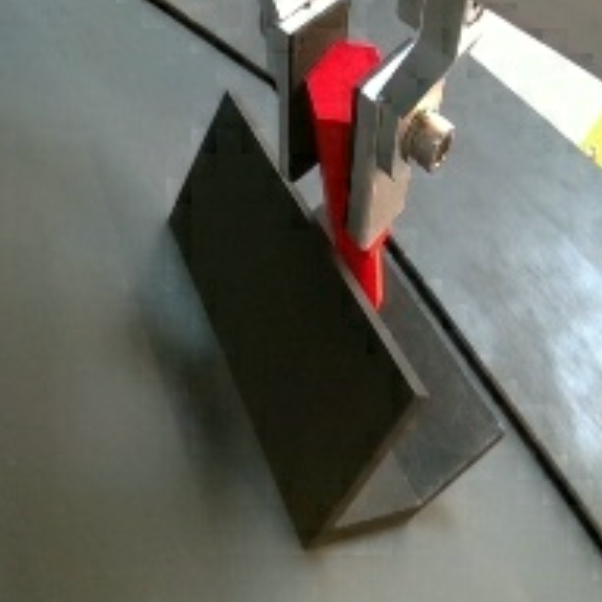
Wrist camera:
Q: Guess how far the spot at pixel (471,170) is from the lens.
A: about 433mm
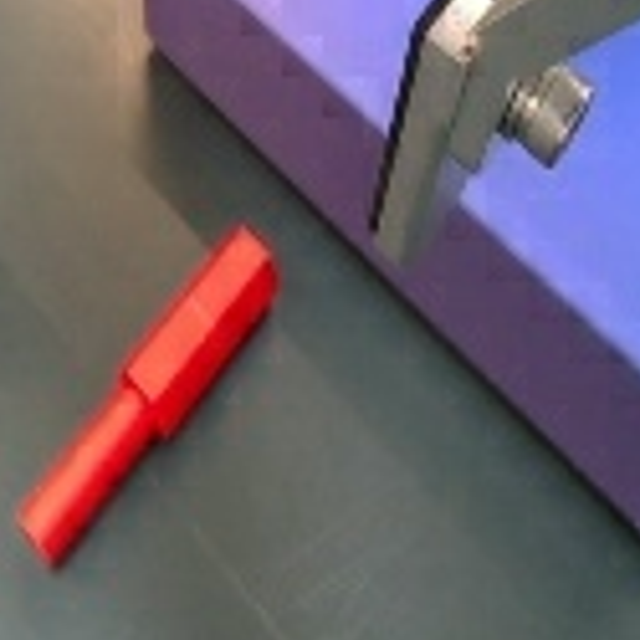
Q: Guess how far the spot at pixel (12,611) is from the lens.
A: about 230mm
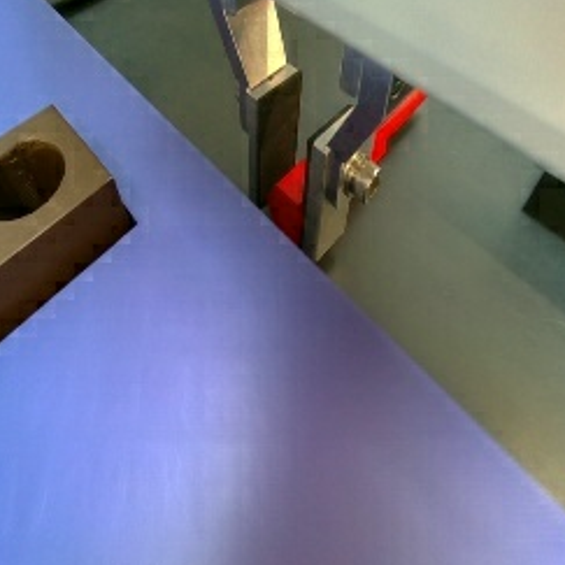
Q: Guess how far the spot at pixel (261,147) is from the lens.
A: about 139mm
